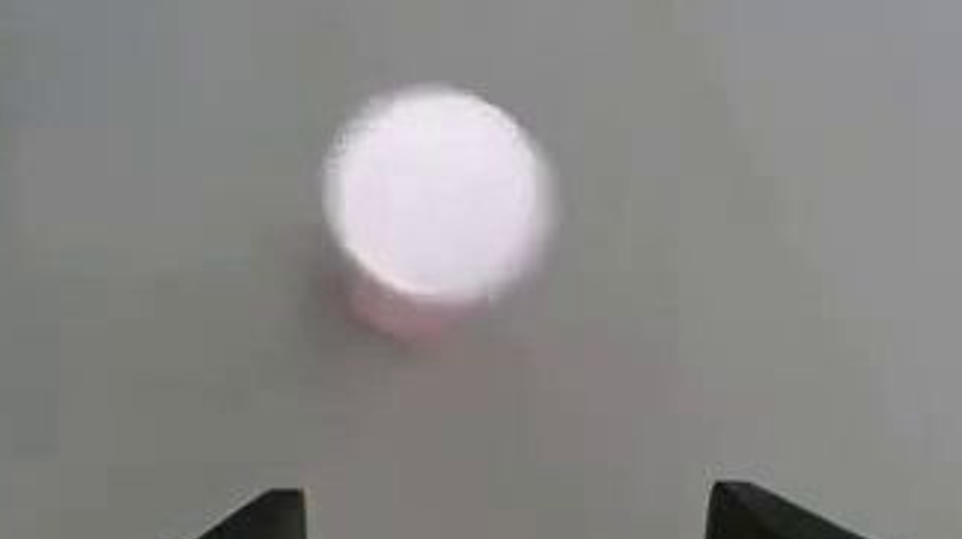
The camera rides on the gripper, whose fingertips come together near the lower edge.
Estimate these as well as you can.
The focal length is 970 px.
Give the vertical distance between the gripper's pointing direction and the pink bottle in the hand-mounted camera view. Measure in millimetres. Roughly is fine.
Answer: 34 millimeters up relative to the gripper axis.
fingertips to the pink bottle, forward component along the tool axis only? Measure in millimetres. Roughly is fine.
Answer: 23 millimeters in the pointing direction.
